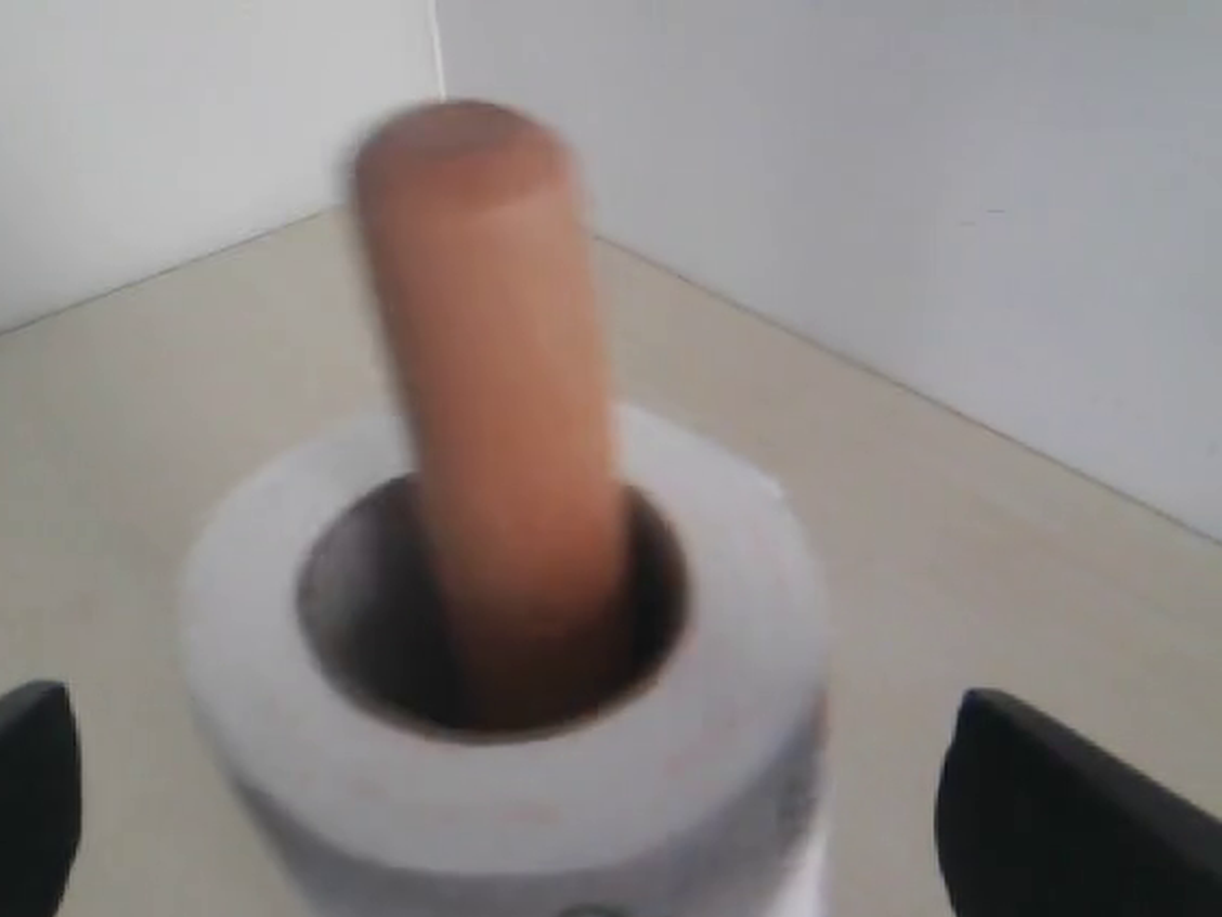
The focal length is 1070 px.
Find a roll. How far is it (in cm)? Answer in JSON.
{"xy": [607, 868], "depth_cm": 9.2}
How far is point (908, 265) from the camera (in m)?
0.557
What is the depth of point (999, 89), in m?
0.473
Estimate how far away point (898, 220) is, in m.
0.549
